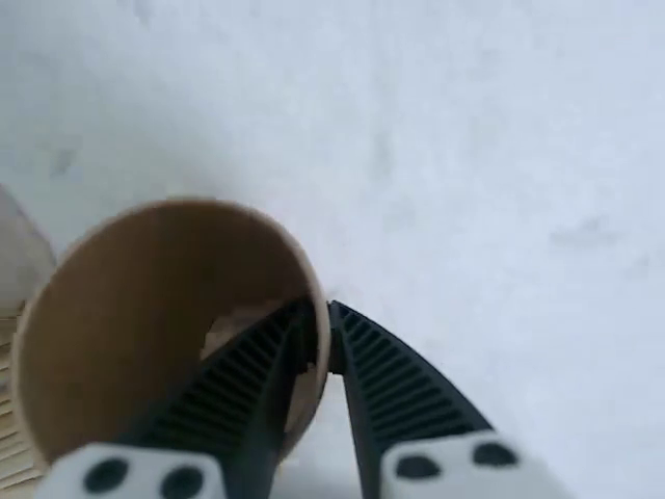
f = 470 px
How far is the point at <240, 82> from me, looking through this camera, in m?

~0.140 meters.

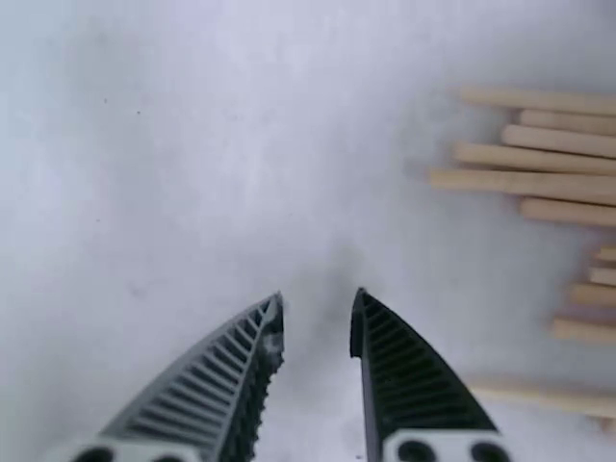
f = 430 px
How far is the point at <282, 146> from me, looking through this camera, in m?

~0.155 meters.

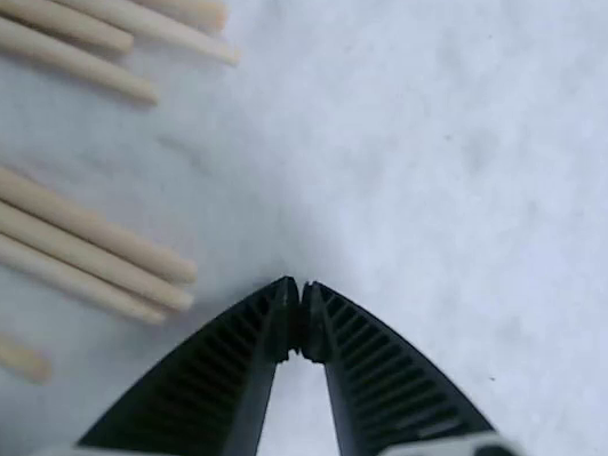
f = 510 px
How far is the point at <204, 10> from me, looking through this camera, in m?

~0.136 meters.

